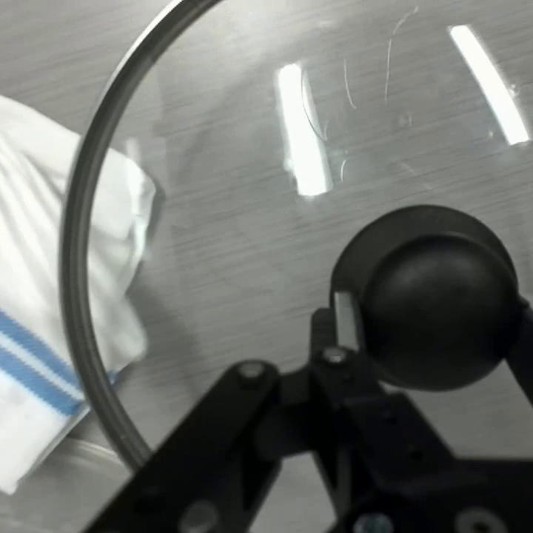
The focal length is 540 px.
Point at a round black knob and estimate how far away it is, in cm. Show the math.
Pixel: (425, 271)
Edges: (387, 214), (479, 378)
Apparent span = sqrt((479 - 387)^2 + (378 - 214)^2) = 188 px
Physical span ≈ 5.6 cm
Distance = focal length * physical span / apparent span = 540 * 5.6 / 188 = 16.1 cm
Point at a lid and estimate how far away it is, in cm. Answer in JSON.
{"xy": [306, 113], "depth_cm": 26.2}
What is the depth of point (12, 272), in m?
0.259
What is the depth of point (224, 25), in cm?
25.5
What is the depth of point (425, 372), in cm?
15.6
